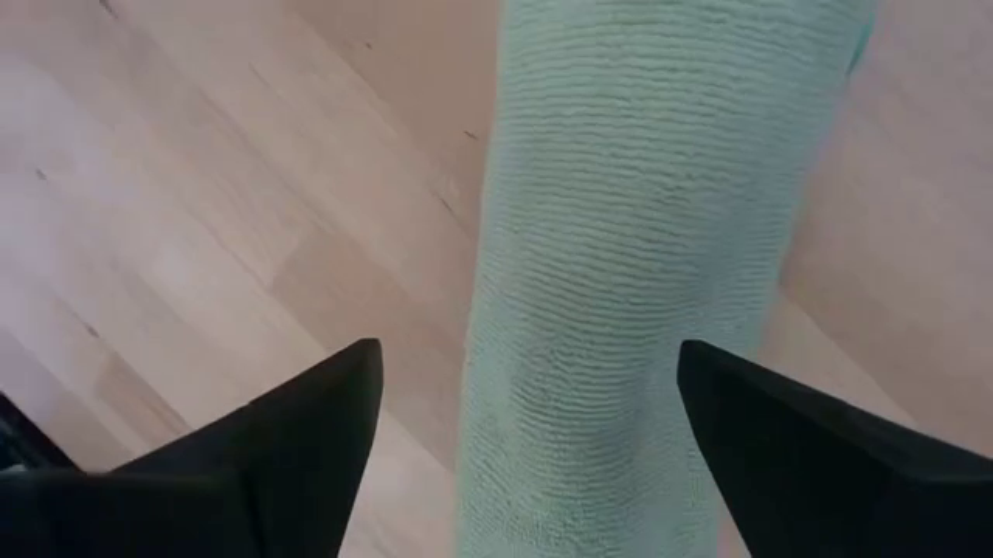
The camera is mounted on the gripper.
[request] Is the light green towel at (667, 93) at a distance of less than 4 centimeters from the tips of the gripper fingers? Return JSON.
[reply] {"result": false}
